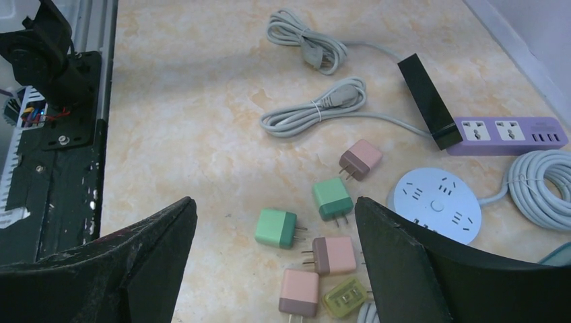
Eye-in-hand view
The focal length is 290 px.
If you slide a card upward over the picture from the bottom, which of the yellow plug seen at x=345, y=297 or the teal plug seen at x=276, y=227 disappears sooner?
[A] the teal plug [B] the yellow plug
B
In the camera view, which side of the yellow plug seen at x=345, y=297, left or right, faces away from the gripper?
[A] right [B] left
A
If you packed items into a bag while scanning the picture left to right, would the yellow plug seen at x=345, y=297 go in after the purple power strip?
[A] yes [B] no
B
Suppose the purple power strip is pushed on its left side, camera view. Does it slide toward the teal plug seen at x=276, y=227?
[A] yes [B] no
B
